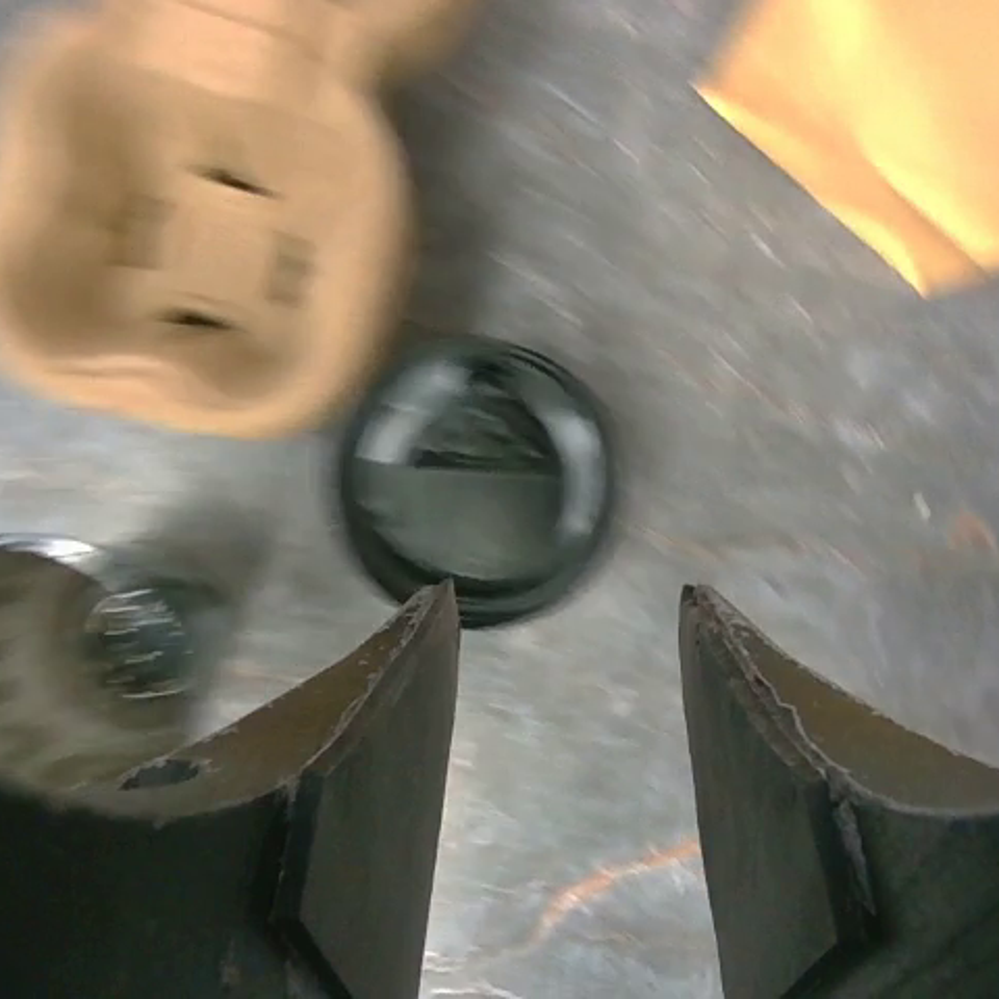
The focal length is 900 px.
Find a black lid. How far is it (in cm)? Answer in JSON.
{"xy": [473, 477], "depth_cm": 29.9}
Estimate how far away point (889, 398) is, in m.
0.340
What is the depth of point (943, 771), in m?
0.074
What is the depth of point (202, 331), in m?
0.268
